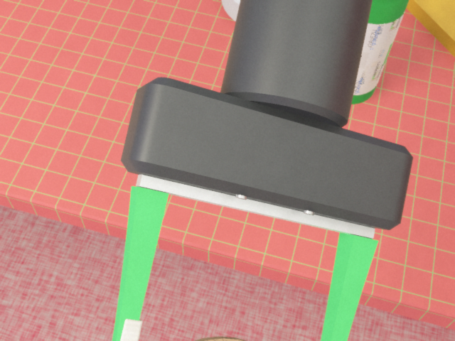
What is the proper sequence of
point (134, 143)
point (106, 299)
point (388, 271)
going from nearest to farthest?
point (134, 143), point (388, 271), point (106, 299)

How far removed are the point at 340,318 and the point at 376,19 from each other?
1.022ft

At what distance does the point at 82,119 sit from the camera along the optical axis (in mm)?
601

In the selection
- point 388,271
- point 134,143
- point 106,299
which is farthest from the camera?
point 106,299

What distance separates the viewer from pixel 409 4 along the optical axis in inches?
27.26

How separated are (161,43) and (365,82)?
0.722 feet

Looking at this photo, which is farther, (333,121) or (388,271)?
(388,271)

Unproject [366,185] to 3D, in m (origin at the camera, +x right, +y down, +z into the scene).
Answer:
(0.065, 0.007, 0.286)

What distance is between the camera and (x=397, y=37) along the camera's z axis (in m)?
0.676

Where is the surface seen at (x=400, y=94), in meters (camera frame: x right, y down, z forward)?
(0.179, -0.079, 0.633)

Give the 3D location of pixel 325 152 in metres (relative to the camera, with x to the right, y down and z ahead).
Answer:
(0.045, -0.008, 0.279)

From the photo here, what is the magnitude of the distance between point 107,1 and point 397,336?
0.985m

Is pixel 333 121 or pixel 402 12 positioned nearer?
pixel 333 121

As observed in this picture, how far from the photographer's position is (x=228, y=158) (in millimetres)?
263

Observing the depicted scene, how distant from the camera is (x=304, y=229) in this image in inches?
21.51

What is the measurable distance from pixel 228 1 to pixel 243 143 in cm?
43.4

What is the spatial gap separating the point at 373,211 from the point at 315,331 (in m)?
1.101

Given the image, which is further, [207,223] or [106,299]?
[106,299]

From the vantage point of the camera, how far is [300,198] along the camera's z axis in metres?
0.274

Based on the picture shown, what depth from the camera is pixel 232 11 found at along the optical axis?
667 mm

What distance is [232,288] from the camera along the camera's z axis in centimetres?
137.5

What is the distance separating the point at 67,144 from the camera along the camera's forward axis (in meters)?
0.585
